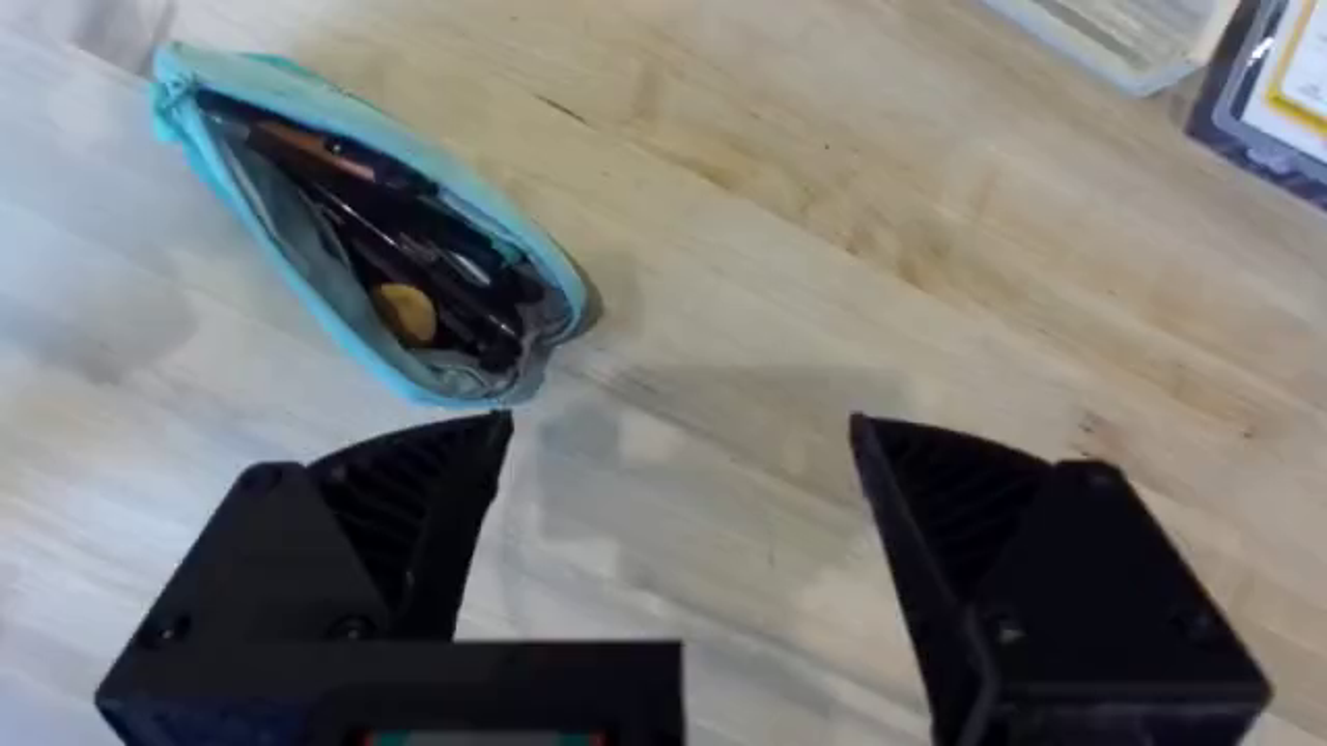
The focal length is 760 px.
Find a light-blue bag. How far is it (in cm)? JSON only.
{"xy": [440, 376], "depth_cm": 35.8}
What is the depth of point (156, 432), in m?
0.409
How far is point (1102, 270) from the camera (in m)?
0.460
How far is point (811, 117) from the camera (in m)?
0.447
